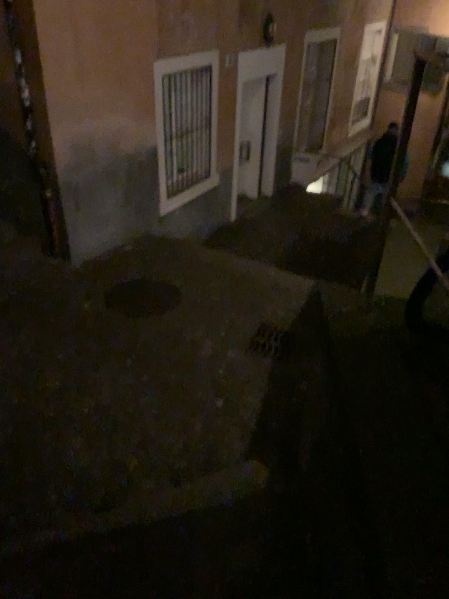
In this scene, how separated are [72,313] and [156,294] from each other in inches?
32.7

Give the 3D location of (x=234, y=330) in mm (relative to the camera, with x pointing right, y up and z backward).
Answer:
(91, -328, -4434)

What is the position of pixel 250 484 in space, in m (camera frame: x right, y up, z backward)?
(0.14, -1.01, -2.64)

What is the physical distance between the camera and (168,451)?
3.13 m

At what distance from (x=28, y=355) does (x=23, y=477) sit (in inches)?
48.9

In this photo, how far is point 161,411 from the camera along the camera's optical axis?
3463 millimetres

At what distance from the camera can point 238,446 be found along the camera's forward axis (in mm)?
3160

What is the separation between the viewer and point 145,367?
12.8ft

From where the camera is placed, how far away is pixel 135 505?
8.82 feet

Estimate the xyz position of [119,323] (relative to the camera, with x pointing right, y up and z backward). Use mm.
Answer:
(-924, -265, -4418)

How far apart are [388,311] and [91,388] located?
2437mm

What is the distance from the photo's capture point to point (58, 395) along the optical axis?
11.7 feet

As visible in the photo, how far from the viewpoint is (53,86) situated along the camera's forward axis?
4520 mm

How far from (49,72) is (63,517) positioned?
12.0 ft

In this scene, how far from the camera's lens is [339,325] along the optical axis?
6.07 ft

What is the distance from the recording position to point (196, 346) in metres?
4.18
